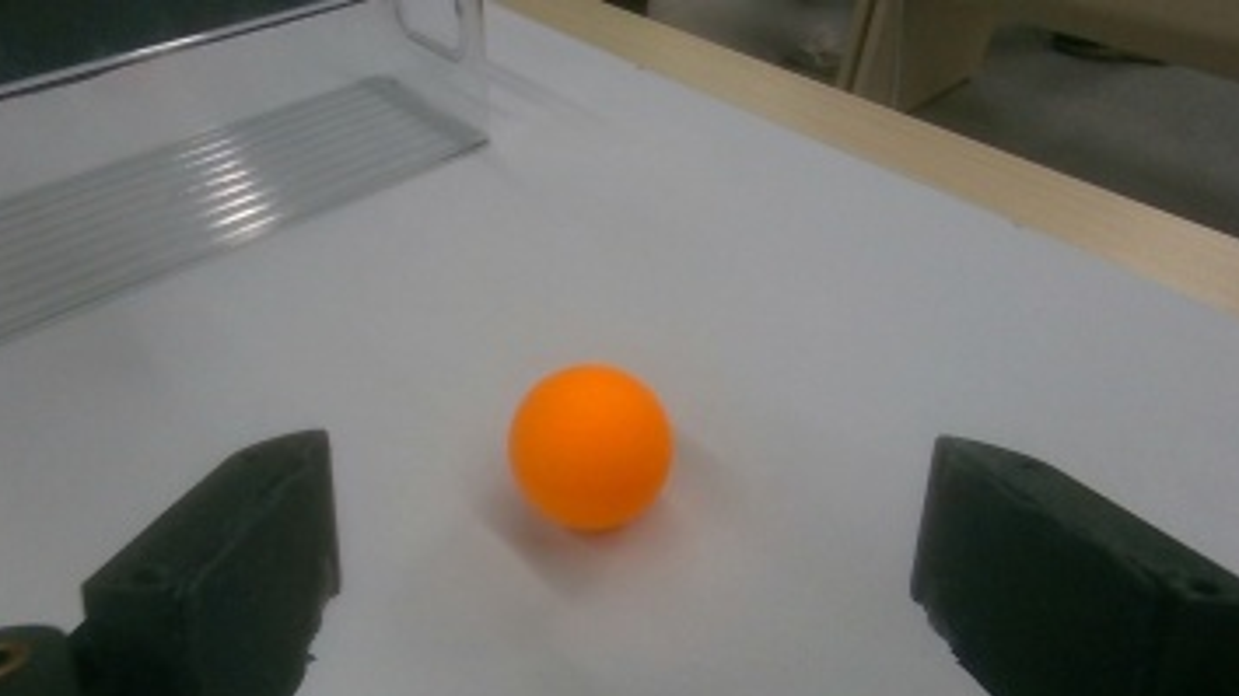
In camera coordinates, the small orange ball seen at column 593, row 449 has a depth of 174 millimetres.
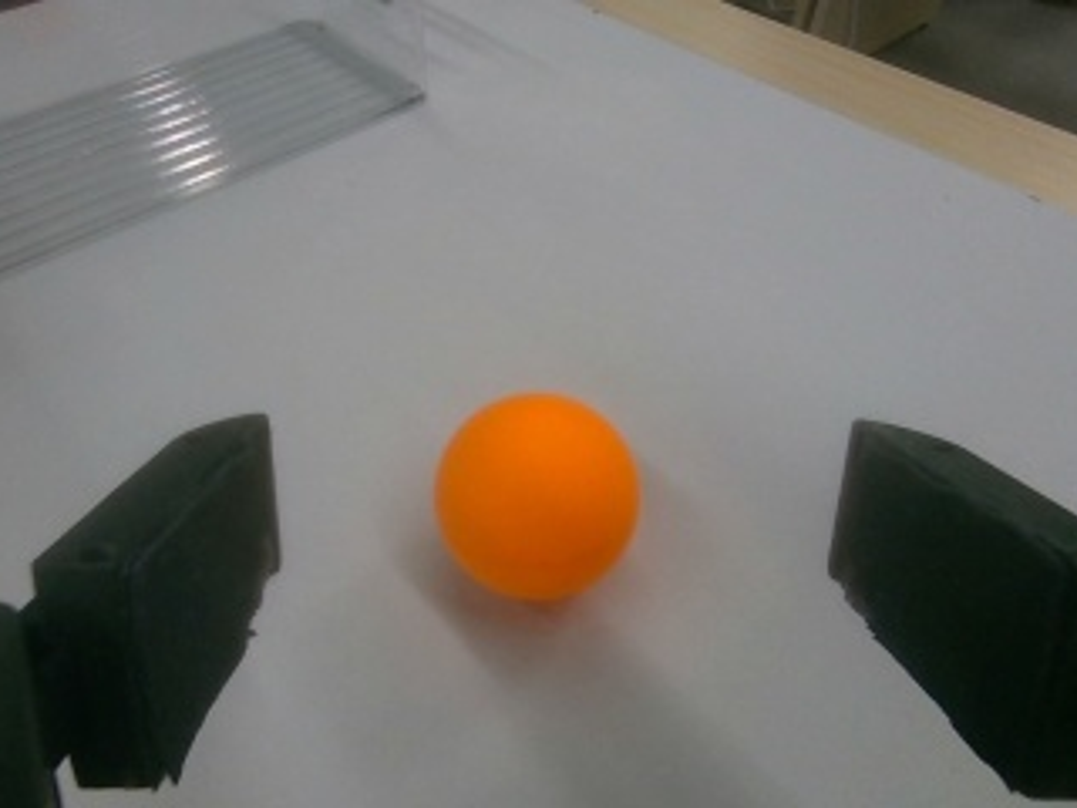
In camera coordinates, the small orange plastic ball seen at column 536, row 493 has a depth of 133 millimetres.
